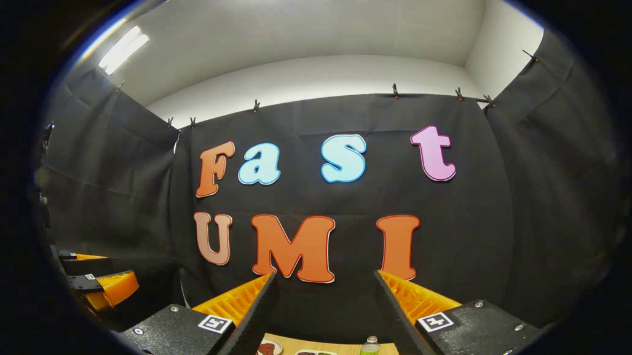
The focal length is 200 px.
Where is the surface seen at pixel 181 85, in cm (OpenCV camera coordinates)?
(-160.8, -127.3, 167.3)

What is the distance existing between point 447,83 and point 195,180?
218.0 centimetres

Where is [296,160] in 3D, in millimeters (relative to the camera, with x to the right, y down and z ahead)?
(-83, -80, 813)

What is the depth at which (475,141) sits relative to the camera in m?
0.68

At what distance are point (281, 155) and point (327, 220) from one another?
1.225 ft

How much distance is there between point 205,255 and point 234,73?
6.273ft

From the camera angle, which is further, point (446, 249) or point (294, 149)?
point (294, 149)

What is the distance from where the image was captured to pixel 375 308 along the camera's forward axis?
556mm

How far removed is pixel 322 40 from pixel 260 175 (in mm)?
1582

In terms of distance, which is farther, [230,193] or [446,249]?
[230,193]

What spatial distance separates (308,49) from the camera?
1517 mm

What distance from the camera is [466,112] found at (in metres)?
0.76

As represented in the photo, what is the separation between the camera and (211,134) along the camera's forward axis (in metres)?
0.93

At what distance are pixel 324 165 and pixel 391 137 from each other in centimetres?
31.4

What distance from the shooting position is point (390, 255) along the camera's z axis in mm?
609

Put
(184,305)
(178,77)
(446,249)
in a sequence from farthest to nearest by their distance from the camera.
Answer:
(178,77) > (184,305) > (446,249)

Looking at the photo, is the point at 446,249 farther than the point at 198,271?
No

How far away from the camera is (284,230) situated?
71.9 cm

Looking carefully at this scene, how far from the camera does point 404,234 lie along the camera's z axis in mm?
622

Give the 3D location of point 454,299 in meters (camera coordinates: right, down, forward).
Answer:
(0.537, 0.532, 0.471)

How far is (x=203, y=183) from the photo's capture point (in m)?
0.84

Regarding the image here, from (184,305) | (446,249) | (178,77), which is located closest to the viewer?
(446,249)

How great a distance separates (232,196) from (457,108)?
1227mm
